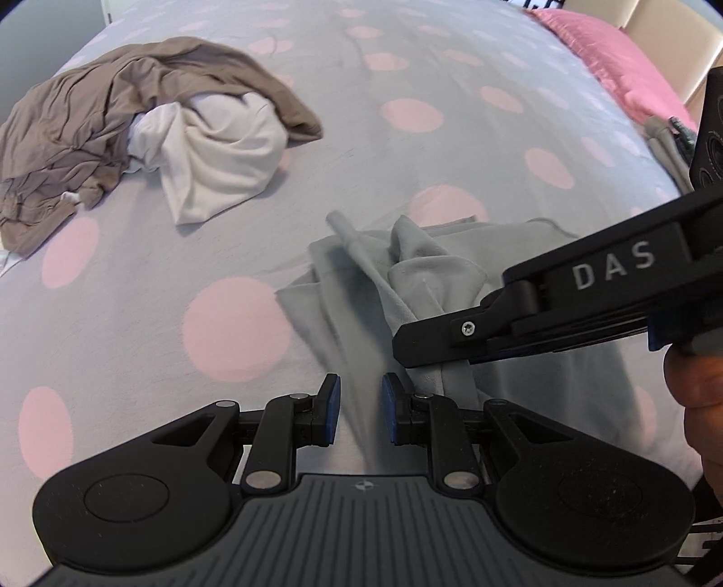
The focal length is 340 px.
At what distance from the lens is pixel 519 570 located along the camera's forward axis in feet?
0.120

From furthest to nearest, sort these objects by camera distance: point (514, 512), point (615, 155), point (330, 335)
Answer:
point (615, 155) > point (330, 335) > point (514, 512)

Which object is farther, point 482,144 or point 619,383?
point 482,144

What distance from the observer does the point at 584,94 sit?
0.539 meters

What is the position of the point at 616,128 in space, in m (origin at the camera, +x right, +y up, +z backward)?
(0.530, 0.365, -0.492)

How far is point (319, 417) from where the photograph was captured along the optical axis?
0.100m

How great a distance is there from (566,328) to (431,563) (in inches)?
2.75

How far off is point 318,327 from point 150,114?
8.50 inches

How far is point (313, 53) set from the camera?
0.392 m

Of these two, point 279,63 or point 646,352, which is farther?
point 279,63

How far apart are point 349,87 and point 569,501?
16.84 inches

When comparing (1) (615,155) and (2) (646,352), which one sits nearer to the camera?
(2) (646,352)

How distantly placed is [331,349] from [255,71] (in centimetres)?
29.2

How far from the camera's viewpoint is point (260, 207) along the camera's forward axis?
25.1cm

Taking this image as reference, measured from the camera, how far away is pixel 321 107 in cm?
32.2

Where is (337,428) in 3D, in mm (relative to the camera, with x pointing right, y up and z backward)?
(-15, -74, -186)

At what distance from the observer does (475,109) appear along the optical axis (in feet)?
1.226

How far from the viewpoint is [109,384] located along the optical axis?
17.8cm

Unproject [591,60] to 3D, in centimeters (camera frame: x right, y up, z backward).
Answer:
(73.8, 78.6, -69.2)

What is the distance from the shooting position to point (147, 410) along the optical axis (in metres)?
0.178

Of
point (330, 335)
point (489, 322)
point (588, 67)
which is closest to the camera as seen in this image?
point (489, 322)

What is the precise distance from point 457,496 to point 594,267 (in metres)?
0.064

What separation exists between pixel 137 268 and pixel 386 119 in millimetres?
283
